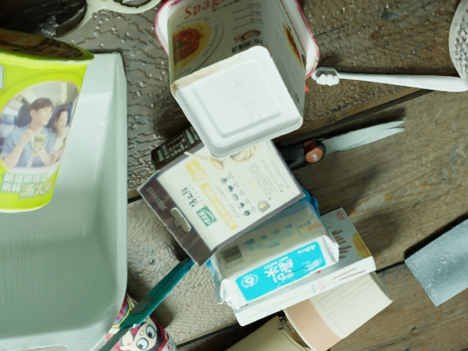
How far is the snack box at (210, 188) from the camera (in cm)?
64.9
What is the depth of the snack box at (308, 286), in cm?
75.1
